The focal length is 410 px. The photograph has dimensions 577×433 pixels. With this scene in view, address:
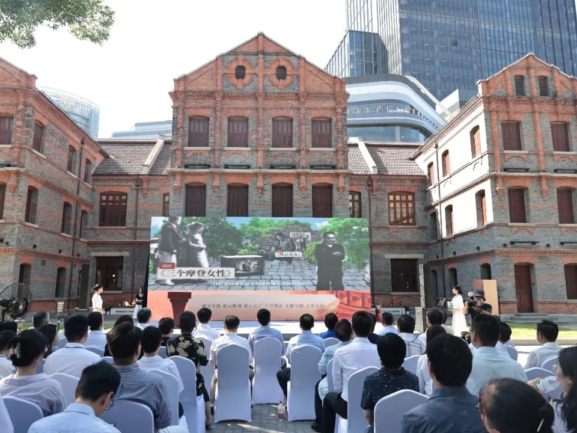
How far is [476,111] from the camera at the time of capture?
2047 centimetres

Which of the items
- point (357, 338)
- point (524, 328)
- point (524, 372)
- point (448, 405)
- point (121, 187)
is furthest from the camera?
point (121, 187)

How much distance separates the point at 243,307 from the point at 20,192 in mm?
10961

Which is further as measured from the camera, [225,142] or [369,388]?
[225,142]

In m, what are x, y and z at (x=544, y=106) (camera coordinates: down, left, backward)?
(-5.40, -12.61, -20.28)

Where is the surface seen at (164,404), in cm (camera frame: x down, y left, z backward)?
(149, 98, -320)

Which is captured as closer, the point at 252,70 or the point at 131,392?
the point at 131,392

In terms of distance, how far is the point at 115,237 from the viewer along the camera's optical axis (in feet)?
77.9

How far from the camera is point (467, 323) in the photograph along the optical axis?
1469 cm

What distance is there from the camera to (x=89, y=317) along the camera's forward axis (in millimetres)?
5940

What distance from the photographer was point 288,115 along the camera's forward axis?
788 inches

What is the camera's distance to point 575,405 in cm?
228

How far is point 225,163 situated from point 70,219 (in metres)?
9.49

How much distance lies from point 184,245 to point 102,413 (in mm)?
15378

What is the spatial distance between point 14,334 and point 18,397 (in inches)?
77.4

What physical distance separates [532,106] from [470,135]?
119 inches

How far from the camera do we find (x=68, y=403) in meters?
3.75

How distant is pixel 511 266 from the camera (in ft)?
61.5

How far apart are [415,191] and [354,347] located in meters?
22.7

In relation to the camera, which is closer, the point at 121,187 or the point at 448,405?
the point at 448,405

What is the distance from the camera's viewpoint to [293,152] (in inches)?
779

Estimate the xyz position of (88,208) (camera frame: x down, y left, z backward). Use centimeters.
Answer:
(-48, 1184, -2376)

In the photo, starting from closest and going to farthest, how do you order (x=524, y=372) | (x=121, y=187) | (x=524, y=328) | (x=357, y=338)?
(x=524, y=372)
(x=357, y=338)
(x=524, y=328)
(x=121, y=187)
